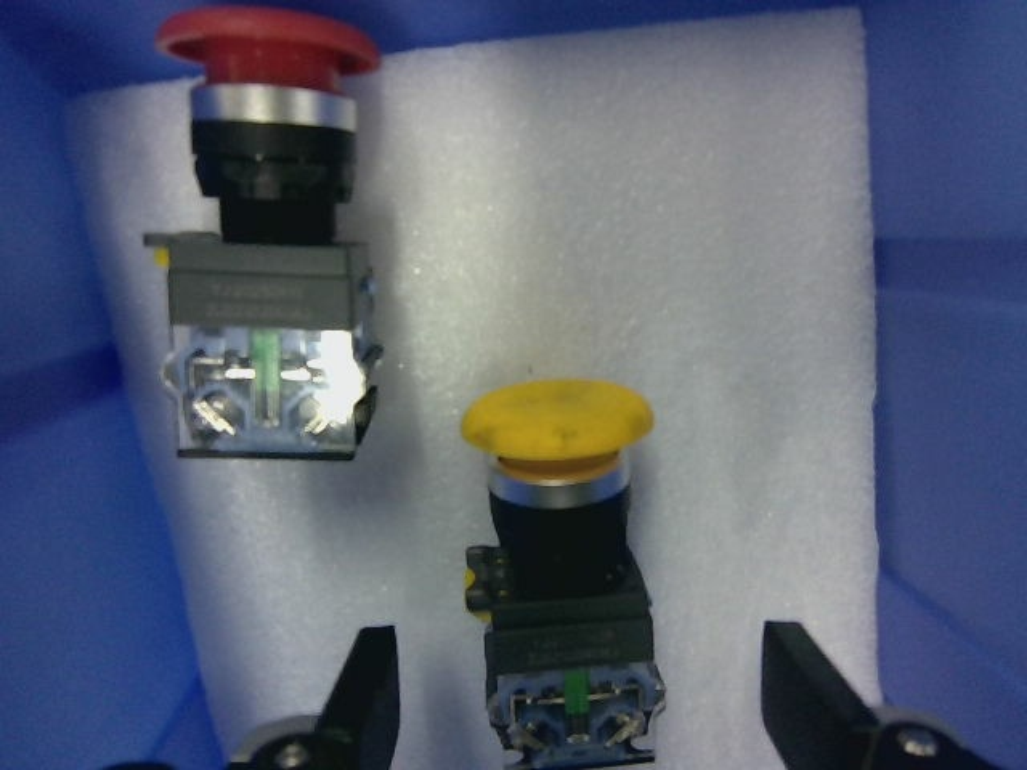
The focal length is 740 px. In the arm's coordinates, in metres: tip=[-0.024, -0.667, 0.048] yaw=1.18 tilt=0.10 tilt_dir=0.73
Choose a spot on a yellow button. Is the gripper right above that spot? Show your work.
Yellow button: at (560, 547)
Where the gripper would land: (575, 654)
Offset right in the image ≈ -0.003 m
Offset up in the image ≈ 0.026 m
Image right, in the arm's axes = (cos(yaw), sin(yaw)) = (cos(1.18), sin(1.18)) = (0.381, 0.925)
Image up, in the arm's axes = (-sin(yaw), cos(yaw)) = (-0.925, 0.381)
Move = offset right · image right + offset up · image up = -0.003 · (0.381, 0.925) + 0.026 · (-0.925, 0.381) = (-0.025, 0.007) m
Goal = tip + move = (-0.024, -0.667) + (-0.025, 0.007) = (-0.049, -0.660) m
Distance to move = √((-0.025)² + 0.007²) = 0.026 m
Lined up (within 0.02 m)? 0.026 ≥ 0.02, so no
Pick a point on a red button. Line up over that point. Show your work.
Red button: at (270, 241)
Where the gripper would land: (575, 654)
Offset right in the image ≈ -0.056 m
Offset up in the image ≈ 0.088 m
Image right, in the arm's axes = (cos(yaw), sin(yaw)) = (cos(1.18), sin(1.18)) = (0.381, 0.925)
Image up, in the arm's axes = (-sin(yaw), cos(yaw)) = (-0.925, 0.381)
Move = offset right · image right + offset up · image up = -0.056 · (0.381, 0.925) + 0.088 · (-0.925, 0.381) = (-0.103, -0.018) m
Goal = tip + move = (-0.024, -0.667) + (-0.103, -0.018) = (-0.127, -0.685) m
Distance to move = √((-0.103)² + (-0.018)²) = 0.105 m
Lined up before the move (within 0.02 m)? 0.105 ≥ 0.02, so no
